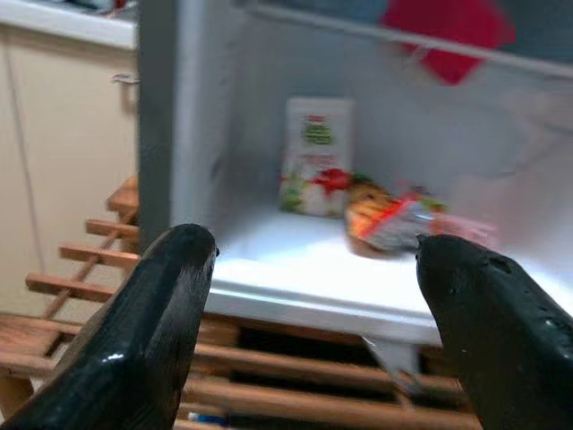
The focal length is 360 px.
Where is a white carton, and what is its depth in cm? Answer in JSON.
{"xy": [317, 163], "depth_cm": 35.8}
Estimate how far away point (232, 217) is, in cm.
33.7
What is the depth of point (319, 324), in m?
0.275
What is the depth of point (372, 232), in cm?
32.6
